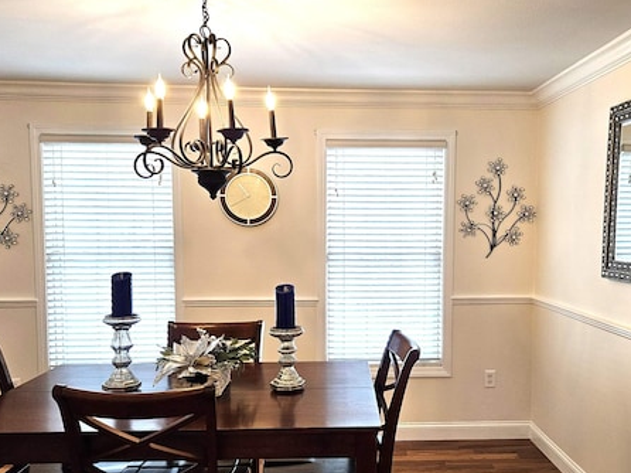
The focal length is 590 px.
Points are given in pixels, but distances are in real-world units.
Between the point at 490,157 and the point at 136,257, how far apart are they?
7.90ft

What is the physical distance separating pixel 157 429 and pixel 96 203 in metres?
2.42

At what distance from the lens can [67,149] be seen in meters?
3.97

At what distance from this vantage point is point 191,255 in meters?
3.95

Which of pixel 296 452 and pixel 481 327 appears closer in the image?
pixel 296 452

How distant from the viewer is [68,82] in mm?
3857

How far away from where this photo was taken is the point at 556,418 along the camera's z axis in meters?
3.48

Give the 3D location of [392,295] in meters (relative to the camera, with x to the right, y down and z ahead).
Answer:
(0.52, 0.40, 3.97)

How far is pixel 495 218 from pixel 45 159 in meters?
2.93

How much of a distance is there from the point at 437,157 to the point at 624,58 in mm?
1373

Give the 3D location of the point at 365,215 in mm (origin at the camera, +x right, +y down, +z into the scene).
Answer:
(339, -134, 3960)

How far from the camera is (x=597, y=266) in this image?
9.78ft

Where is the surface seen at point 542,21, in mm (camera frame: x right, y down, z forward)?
(983, -925, 2560)

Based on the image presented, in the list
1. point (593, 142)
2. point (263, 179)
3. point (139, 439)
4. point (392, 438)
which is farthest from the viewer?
point (263, 179)

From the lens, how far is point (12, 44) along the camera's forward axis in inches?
122

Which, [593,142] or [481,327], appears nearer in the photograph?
[593,142]

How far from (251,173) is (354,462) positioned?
2.26m

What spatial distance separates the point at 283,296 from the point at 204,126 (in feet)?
2.23

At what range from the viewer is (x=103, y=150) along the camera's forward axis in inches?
156

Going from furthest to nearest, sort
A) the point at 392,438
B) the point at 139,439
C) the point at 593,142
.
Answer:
the point at 593,142 → the point at 392,438 → the point at 139,439

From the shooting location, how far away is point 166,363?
7.30 ft

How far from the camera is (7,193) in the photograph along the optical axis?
3.95m

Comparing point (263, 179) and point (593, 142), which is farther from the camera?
point (263, 179)
